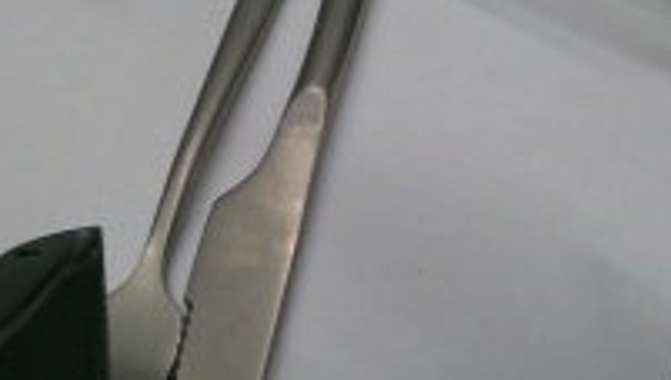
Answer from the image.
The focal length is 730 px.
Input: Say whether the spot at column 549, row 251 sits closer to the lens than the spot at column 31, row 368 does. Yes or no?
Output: No
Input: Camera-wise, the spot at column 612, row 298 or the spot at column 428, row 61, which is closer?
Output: The spot at column 612, row 298
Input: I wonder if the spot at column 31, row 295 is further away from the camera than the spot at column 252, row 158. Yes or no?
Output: No
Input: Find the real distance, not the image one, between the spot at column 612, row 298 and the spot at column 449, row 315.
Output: 3.1 cm
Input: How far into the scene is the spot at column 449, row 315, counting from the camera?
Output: 13.8 cm
